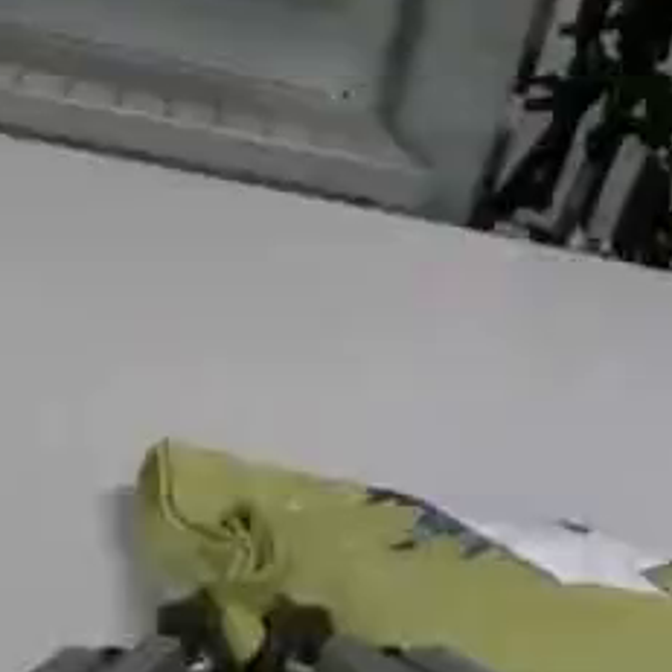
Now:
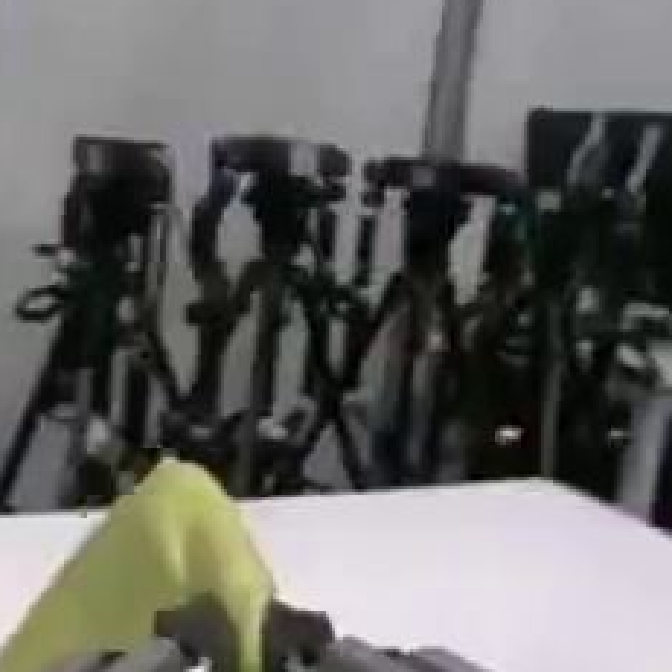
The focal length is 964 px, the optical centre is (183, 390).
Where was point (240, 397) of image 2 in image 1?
out of view
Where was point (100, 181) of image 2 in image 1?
out of view
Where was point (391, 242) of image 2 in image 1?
out of view
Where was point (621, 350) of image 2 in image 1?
out of view
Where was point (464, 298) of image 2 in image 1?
out of view
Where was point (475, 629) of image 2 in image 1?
out of view
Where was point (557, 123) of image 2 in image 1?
out of view
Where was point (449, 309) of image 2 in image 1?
out of view
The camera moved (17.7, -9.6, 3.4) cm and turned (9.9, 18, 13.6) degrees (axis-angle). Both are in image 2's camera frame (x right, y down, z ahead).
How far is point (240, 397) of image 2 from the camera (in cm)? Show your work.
In image 1: out of view, so can't triangulate
Depth by eye ~ 142.1 cm
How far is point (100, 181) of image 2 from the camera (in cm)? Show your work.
In image 1: out of view, so can't triangulate
Depth by eye ~ 123.8 cm
